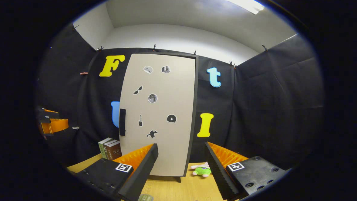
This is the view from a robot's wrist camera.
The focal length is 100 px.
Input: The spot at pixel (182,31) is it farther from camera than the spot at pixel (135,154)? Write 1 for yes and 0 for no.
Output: 1
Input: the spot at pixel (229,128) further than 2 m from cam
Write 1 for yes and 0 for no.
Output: 0
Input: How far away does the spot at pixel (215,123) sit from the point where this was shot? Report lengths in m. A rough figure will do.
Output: 1.2 m
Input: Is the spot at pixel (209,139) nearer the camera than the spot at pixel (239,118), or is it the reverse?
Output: the spot at pixel (239,118)
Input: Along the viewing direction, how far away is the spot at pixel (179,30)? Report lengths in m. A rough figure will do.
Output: 1.4 m
